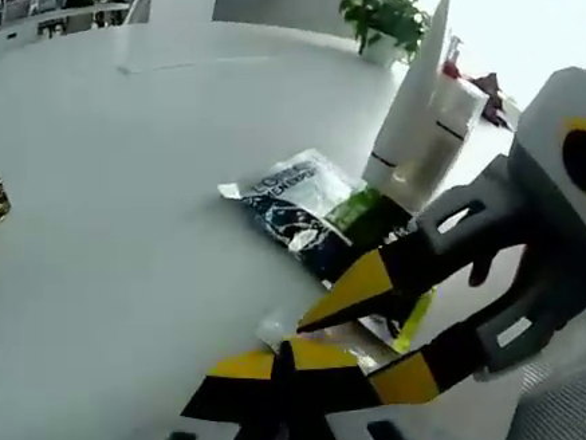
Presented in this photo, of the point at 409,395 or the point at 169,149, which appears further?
the point at 169,149

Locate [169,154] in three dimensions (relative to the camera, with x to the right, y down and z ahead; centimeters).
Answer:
(-10.0, -5.3, 21.2)

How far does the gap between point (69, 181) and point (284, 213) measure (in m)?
0.163

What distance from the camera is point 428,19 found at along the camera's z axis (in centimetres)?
78.4

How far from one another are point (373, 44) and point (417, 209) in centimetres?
85.3

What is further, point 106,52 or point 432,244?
point 106,52

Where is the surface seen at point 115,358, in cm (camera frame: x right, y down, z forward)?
(-7.9, 6.5, 10.0)

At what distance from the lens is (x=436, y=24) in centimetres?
14.3

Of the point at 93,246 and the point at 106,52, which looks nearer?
the point at 93,246

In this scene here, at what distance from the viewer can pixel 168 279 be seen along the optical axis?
0.138 m

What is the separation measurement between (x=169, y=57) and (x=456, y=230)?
507 mm

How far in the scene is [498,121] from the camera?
94.8 centimetres

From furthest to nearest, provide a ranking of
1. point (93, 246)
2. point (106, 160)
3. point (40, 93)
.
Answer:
point (40, 93), point (106, 160), point (93, 246)

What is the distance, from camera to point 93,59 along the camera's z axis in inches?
13.87

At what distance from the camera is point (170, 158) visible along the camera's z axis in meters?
0.208

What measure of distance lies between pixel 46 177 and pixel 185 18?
2.847 metres

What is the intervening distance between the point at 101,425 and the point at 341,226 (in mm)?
186

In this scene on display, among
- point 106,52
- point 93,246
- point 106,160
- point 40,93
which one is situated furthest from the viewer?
point 106,52

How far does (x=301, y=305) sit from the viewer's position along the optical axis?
0.151 meters

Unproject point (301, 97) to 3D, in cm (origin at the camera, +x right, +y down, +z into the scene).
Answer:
(1.4, -17.6, 38.3)

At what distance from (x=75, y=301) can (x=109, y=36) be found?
0.725 meters

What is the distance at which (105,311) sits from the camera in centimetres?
11.3

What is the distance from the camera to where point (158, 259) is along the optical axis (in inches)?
5.68
